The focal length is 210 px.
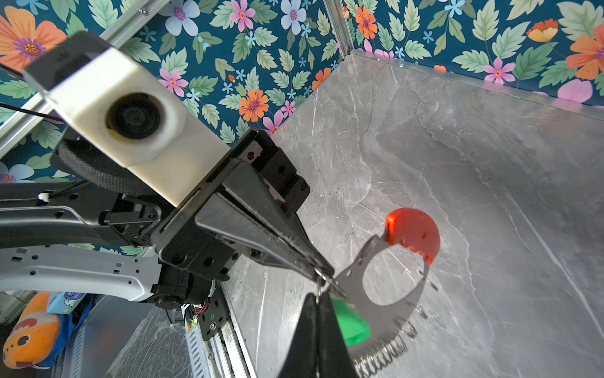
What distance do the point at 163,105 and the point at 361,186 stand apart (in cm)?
41.4

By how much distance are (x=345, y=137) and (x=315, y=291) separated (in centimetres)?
35.3

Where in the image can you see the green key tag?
(351, 323)

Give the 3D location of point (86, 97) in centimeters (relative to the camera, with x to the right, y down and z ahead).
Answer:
(-8.6, -2.9, 7.9)

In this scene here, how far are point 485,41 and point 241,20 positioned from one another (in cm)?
57.8

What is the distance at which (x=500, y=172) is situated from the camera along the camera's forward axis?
0.371m

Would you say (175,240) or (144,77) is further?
(175,240)

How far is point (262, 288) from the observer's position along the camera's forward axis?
46.2 cm

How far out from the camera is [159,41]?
19.49 inches

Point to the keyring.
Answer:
[385, 314]

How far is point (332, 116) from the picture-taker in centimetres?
61.8

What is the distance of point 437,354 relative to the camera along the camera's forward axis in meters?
0.301

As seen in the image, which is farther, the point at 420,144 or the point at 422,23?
the point at 422,23

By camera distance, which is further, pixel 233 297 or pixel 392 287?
pixel 233 297

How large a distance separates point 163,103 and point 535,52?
57.7cm

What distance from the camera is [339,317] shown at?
11.2 cm

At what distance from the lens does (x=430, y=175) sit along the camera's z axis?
421 millimetres

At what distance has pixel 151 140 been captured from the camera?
10.3 centimetres

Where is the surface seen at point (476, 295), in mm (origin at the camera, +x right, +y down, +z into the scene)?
(234, 156, 312)
